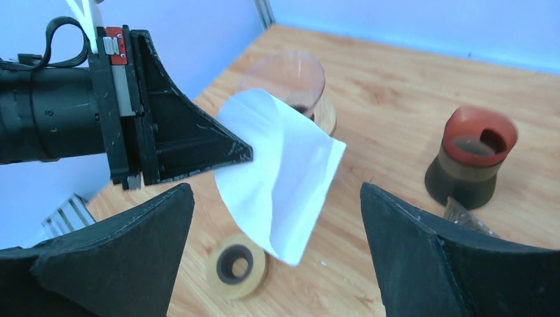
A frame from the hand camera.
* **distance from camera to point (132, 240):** 0.089 m
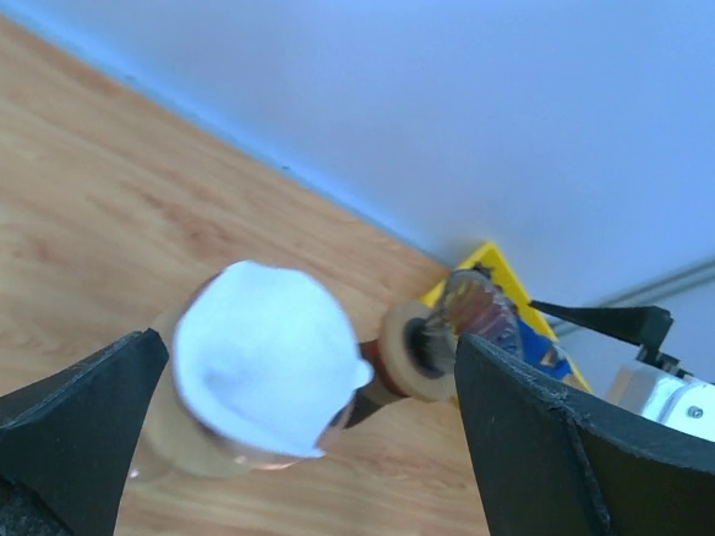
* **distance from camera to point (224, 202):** 0.610 m
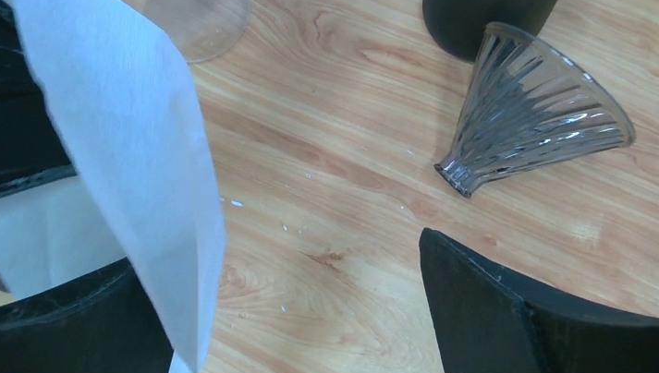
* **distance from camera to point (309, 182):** 0.281 m
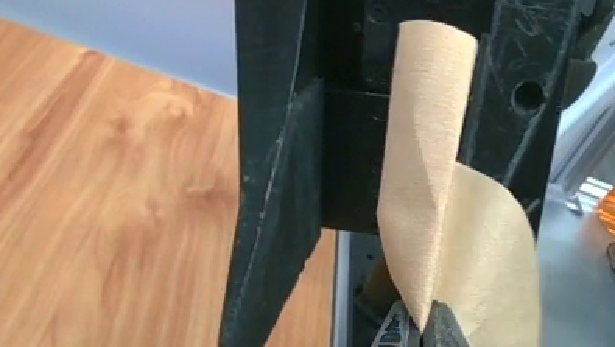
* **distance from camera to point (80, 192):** 0.556 m
